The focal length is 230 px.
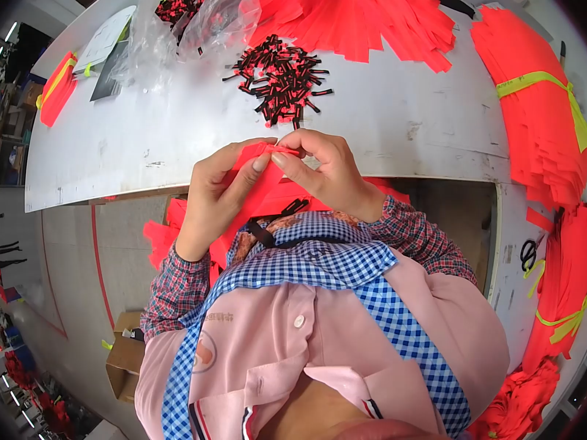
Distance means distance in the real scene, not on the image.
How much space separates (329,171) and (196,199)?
14.1 centimetres

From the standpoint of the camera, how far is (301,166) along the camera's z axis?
22.2cm

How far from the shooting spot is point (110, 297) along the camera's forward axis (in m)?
1.308

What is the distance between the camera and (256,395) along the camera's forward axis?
11.9cm

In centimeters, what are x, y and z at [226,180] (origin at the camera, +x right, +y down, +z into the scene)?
(-7.0, -4.2, 22.8)

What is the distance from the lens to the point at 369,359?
13.9 centimetres

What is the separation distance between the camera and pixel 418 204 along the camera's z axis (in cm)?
98.3

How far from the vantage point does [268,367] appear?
129 millimetres

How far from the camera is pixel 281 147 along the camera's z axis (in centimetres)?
21.9

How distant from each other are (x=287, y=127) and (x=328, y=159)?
28.8 cm

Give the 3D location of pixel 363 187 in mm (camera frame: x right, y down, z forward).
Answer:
(82, -38, 253)

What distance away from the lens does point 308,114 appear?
1.519ft

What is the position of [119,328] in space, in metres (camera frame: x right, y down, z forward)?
(-1.235, 0.769, 1.107)

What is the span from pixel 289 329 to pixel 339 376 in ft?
0.235

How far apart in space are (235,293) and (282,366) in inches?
3.73

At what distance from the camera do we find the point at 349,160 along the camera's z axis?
0.228 meters

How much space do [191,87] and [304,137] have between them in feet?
1.519

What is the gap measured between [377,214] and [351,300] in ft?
0.392
